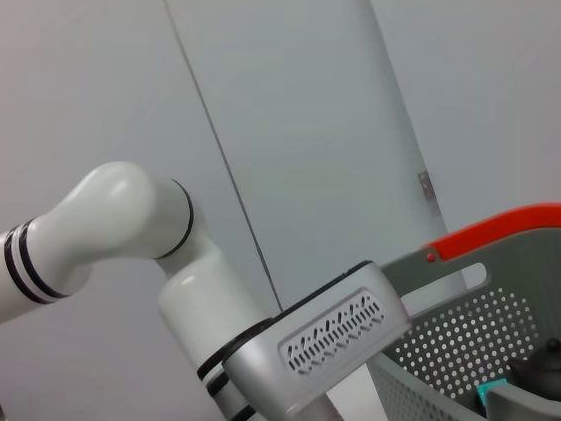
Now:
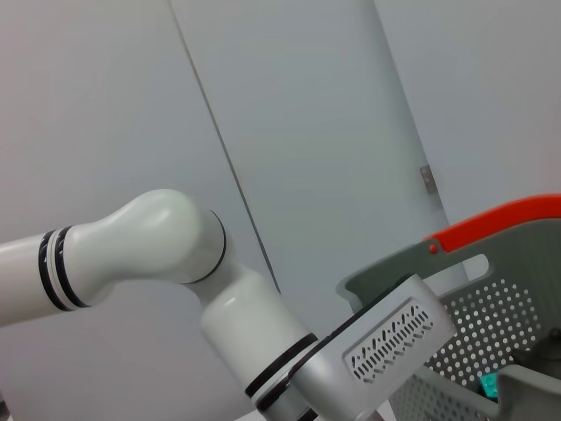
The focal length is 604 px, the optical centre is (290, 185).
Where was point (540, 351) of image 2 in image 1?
[536, 361]
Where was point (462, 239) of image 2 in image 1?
[459, 247]
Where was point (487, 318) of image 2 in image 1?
[484, 327]
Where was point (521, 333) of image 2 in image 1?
[519, 342]
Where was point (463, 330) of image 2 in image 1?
[460, 339]
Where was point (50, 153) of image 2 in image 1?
[48, 156]
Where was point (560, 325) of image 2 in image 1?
[558, 335]
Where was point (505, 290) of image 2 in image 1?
[503, 299]
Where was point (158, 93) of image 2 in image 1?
[157, 97]
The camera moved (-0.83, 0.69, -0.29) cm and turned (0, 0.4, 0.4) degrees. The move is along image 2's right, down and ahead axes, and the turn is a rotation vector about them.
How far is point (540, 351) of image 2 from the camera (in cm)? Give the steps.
Same point in image 1: (536, 361)
Lens distortion: small
Without the rotation = (536, 361) rotated by (0, -0.4, -0.4) degrees = (532, 359)
Disparity in x = 532 - 540 = -8 px, too small to triangulate
Depth: about 60.9 cm
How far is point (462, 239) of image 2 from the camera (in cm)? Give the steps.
Same point in image 1: (459, 247)
Lens distortion: small
Without the rotation = (459, 247) rotated by (0, -0.4, -0.4) degrees = (455, 246)
Disparity in x = 455 - 462 = -7 px, too small to triangulate
Depth: about 61.9 cm
